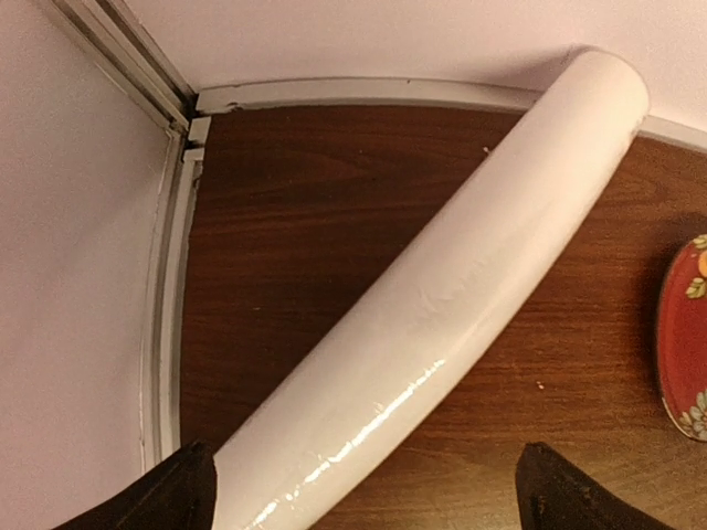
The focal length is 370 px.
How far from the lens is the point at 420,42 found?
0.21 meters

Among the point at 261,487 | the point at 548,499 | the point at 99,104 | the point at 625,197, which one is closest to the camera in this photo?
the point at 548,499

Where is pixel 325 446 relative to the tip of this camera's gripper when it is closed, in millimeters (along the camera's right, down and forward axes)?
(-18, 23, 60)

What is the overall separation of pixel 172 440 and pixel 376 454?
155 millimetres

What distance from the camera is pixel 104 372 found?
0.701ft

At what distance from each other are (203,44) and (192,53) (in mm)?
14

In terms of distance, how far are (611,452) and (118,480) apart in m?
0.36

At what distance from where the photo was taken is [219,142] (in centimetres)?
25.2

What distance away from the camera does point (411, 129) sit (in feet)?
0.80

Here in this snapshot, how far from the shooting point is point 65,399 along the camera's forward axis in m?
0.17

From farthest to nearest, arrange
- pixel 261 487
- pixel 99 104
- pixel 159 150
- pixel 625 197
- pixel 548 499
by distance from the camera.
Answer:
1. pixel 159 150
2. pixel 625 197
3. pixel 99 104
4. pixel 261 487
5. pixel 548 499

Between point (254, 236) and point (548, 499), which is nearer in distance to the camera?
point (548, 499)

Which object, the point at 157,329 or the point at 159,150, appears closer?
the point at 157,329

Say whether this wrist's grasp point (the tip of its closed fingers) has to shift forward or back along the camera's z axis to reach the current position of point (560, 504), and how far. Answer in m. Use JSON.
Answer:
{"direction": "back", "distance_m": 0.027}

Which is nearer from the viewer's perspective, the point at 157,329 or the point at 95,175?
the point at 95,175

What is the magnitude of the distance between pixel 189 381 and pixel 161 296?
0.235ft

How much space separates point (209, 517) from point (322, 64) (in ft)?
0.91

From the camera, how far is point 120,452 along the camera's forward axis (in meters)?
0.22

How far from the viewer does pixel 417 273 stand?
168 mm

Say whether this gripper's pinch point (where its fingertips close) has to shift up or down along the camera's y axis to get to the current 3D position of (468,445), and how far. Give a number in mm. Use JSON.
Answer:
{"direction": "down", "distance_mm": 52}

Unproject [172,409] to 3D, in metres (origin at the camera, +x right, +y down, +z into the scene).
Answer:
(-0.131, 0.092, 0.223)

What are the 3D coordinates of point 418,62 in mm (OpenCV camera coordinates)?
(40, -154, 236)

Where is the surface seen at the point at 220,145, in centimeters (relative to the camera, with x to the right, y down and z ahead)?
(-10.6, -9.7, 25.1)

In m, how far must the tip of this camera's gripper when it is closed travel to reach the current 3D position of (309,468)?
0.07

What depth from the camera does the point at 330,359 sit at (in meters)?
0.17

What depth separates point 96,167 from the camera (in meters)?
0.21

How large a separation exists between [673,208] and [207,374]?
0.37 meters
